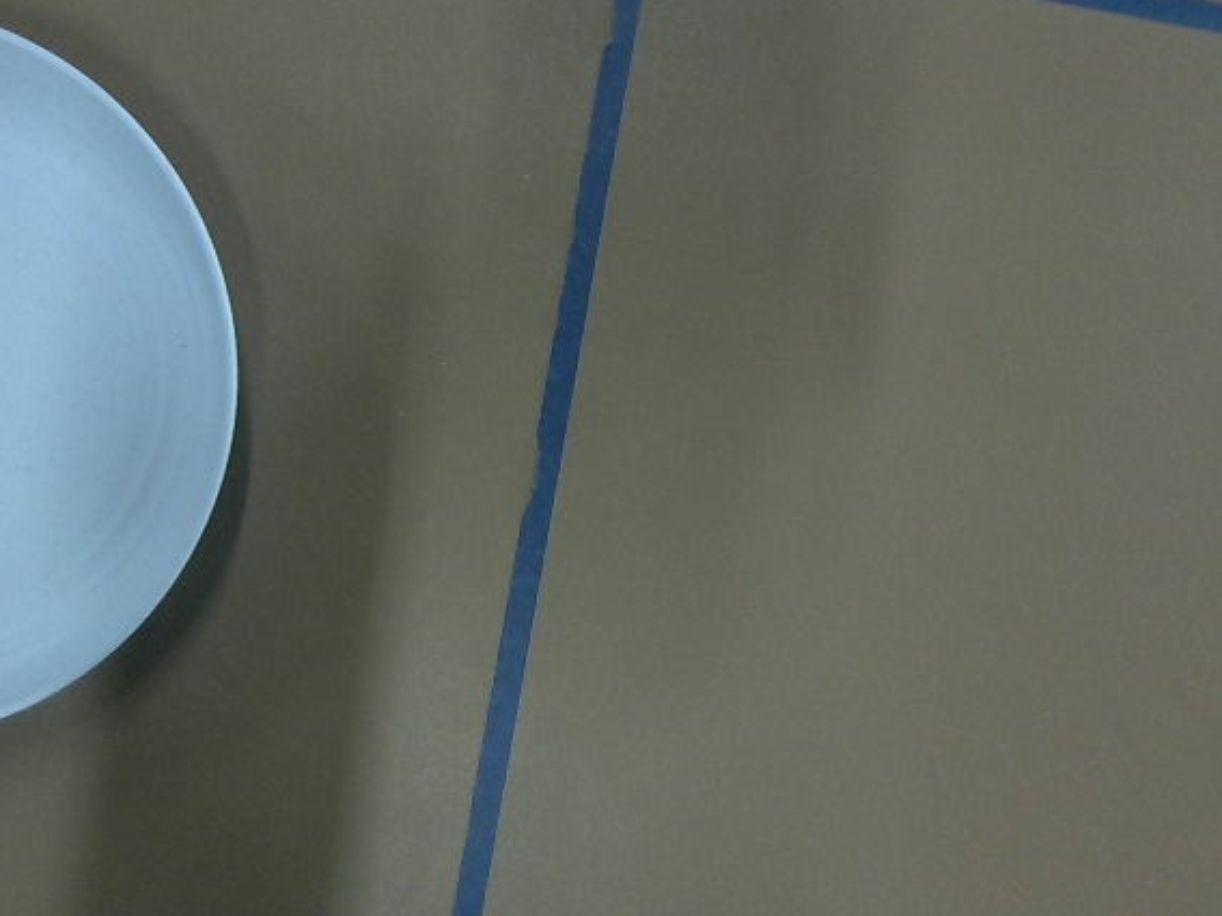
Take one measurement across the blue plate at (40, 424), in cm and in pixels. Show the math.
Physical span ≈ 20.5 cm
Edge pixels: (40, 48), (40, 701)
Span in the image = 701 - 48 = 653 px
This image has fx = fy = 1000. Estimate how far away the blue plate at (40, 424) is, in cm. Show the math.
Depth = focal length · physical span / span in the image = 1000 · 20.5 / 653 = 31.4 cm
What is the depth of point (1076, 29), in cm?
33.8
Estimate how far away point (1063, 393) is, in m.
0.340
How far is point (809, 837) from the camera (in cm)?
34.1
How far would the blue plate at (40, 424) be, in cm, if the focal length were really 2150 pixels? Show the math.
Depth = focal length · physical span / span in the image = 2150 · 20.5 / 653 = 67.5 cm
